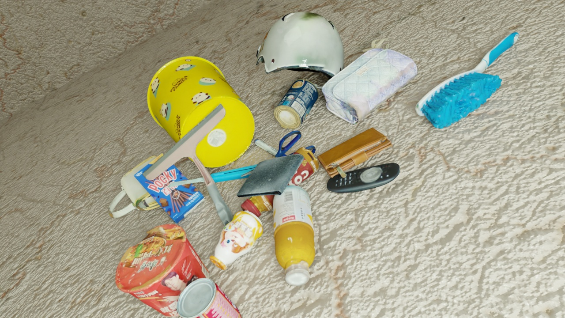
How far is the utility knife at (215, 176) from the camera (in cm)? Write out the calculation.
Opposite edges: (168, 186), (253, 169)
Actual size parallel to the image plane ≈ 19.4 cm
Apparent size = √((253 − 168)² + (186 − 169)²) = 87 px
Focal length ≈ 410 px
Depth = focal length × actual size ÷ apparent size = 410 × 19.4 ÷ 87 = 91.4 cm
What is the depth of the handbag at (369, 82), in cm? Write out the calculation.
Opposite edges: (330, 111), (402, 54)
Actual size parallel to the image plane ≈ 21.1 cm
Apparent size = √((402 − 330)² + (111 − 54)²) = 92 px
Depth = focal length × actual size ÷ apparent size = 410 × 21.1 ÷ 92 = 94.0 cm
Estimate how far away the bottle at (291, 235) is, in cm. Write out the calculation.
Opposite edges: (290, 185), (297, 285)
Actual size parallel to the image plane ≈ 16.9 cm
Apparent size = √((297 − 290)² + (285 − 185)²) = 100 px
Depth = focal length × actual size ÷ apparent size = 410 × 16.9 ÷ 100 = 69.3 cm
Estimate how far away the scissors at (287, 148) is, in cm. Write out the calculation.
Opposite edges: (254, 141), (317, 166)
Actual size parallel to the image plane ≈ 14.3 cm
Apparent size = √((317 − 254)² + (166 − 141)²) = 68 px
Depth = focal length × actual size ÷ apparent size = 410 × 14.3 ÷ 68 = 86.2 cm
